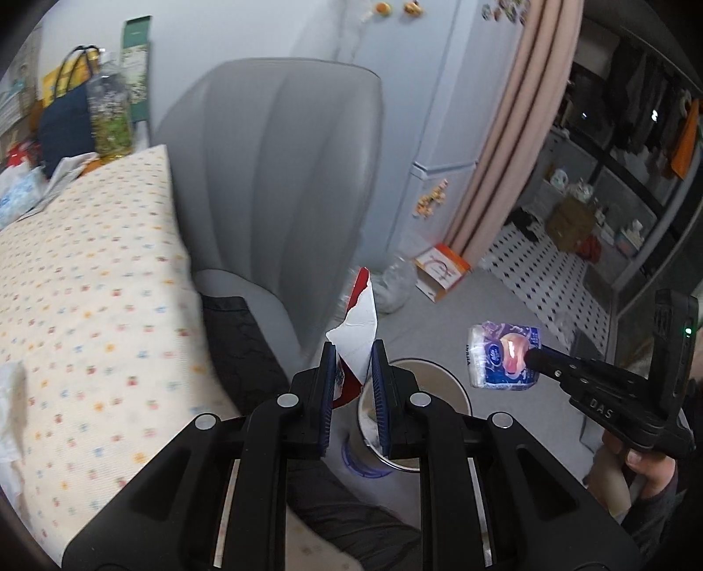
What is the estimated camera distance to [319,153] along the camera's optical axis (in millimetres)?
359

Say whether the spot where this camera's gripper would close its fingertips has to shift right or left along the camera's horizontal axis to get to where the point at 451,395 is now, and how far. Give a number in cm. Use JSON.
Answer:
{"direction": "right", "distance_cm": 22.0}

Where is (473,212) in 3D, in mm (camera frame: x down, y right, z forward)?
(-327, 585, 1168)

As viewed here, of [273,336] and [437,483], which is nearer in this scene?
[437,483]

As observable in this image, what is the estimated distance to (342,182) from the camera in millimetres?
328

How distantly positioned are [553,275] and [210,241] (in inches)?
82.36

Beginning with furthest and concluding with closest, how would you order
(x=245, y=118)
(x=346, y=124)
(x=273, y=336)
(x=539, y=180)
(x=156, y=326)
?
(x=539, y=180) → (x=273, y=336) → (x=245, y=118) → (x=346, y=124) → (x=156, y=326)

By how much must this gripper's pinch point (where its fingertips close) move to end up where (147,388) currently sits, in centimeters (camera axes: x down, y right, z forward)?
(3.6, -13.4, 0.0)

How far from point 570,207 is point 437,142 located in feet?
6.693

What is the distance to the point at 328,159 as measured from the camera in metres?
0.345

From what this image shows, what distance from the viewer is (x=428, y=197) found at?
93.1 cm

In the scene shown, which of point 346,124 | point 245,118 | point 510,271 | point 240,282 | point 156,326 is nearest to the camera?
point 156,326

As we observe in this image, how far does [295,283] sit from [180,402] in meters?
0.347

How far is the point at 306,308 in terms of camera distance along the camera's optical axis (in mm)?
457

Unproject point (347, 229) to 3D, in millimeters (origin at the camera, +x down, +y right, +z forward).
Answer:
(-65, -4, 339)

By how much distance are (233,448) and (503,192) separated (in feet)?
4.110

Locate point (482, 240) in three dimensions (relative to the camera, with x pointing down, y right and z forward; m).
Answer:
(-0.197, 0.640, 1.203)

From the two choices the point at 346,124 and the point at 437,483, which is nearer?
the point at 437,483

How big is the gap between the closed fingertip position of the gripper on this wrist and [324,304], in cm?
29.1

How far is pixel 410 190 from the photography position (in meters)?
0.887

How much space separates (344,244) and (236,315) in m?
0.261

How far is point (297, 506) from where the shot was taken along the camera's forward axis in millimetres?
187

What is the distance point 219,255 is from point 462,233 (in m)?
1.123

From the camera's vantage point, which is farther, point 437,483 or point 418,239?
point 418,239

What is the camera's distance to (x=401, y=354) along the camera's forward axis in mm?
1011

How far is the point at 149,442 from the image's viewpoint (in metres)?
0.108

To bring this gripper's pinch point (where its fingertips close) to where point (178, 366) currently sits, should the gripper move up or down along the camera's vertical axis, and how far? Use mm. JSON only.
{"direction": "down", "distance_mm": 23}
